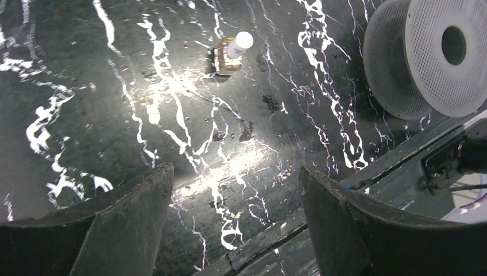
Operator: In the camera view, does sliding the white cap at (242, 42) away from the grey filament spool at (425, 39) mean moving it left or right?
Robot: left
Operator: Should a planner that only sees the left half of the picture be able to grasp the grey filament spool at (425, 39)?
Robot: no
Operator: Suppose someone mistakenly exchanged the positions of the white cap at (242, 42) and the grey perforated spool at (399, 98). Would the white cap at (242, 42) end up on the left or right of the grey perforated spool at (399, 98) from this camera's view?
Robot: right
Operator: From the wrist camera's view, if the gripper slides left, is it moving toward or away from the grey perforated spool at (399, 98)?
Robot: away from
